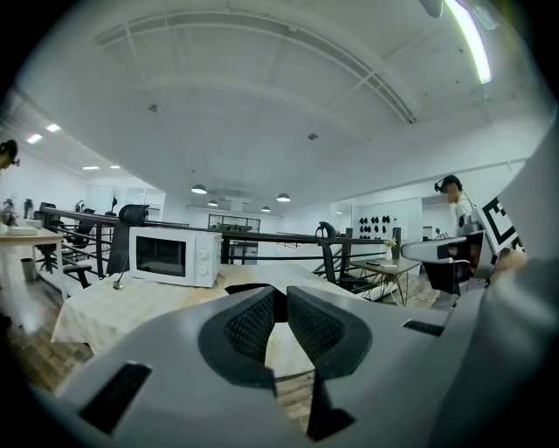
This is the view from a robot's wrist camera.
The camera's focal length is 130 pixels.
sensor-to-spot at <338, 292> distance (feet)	2.0
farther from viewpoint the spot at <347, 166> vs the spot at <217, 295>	spot at <347, 166>
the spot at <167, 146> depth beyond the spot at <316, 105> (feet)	1.9
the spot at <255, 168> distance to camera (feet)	13.9
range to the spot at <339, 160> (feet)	11.6
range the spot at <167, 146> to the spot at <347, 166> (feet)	16.5
